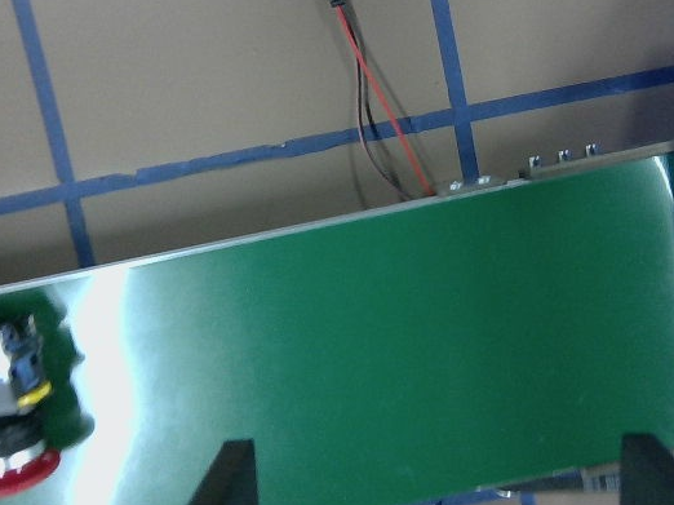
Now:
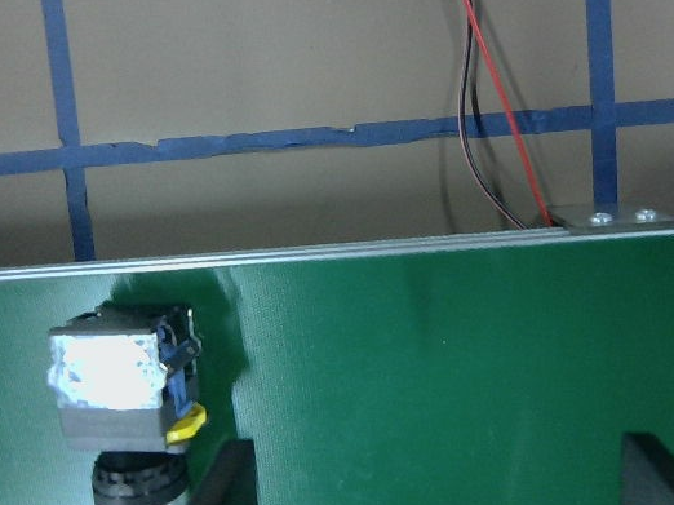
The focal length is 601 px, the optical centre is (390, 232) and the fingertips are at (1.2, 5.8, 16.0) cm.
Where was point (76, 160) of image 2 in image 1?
[73, 193]
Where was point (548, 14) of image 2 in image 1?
[412, 49]
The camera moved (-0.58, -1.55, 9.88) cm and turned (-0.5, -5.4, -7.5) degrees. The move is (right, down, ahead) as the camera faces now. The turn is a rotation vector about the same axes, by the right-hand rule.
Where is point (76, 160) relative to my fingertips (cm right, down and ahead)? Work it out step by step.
Match in image 1: (73, 193)
Lens distortion: small
Corrected for the turn = (73, 193) rotated by (0.5, 5.4, 7.5) degrees = (149, 154)
Parallax in x = 149 - 76 = 73 px
Pixels from centre = 149 - 390 = -241 px
Depth = (focal length × move right - pixels from centre × move ahead) / parallax = (601 × (-0.58) - (-241) × 9.88) / 73 = (-348.58 - (-2381.08)) / 73 = 2032.5 / 73 = 27.8 cm
Right of the camera = (x - centre x) × depth / focal length = (76 - 390) × 27.8 / 601 = -14.5 cm
Down from the camera = (y - centre y) × depth / focal length = (160 - 232) × 27.8 / 601 = -3.3 cm
From the fingertips = (right, down, depth) - fingertips = (-14.5, -3.3, 27.8) - (1.2, 5.8, 16.0) = (-15.7, -9.1, 11.8) cm
If I closed now, would that point be between the fingertips? no
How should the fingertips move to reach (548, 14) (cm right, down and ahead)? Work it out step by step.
Match in image 1: (412, 49)
Lens distortion: small
Corrected for the turn = (412, 49) rotated by (0.5, 5.4, 7.5) degrees = (494, 50)
Parallax in x = 494 - 548 = -54 px
Pixels from centre = 494 - 390 = 104 px
Depth = (focal length × move right - pixels from centre × move ahead) / parallax = (601 × (-0.58) - 104 × 9.88) / (-54) = (-348.58 - 1027.52) / (-54) = -1376.1 / (-54) = 25.5 cm
Right of the camera = (x - centre x) × depth / focal length = (548 - 390) × 25.5 / 601 = 6.7 cm
Down from the camera = (y - centre y) × depth / focal length = (14 - 232) × 25.5 / 601 = -9.2 cm
From the fingertips = (right, down, depth) - fingertips = (6.7, -9.2, 25.5) - (1.2, 5.8, 16.0) = (5.5, -15.0, 9.5) cm
If I closed now, would that point be between the fingertips? no
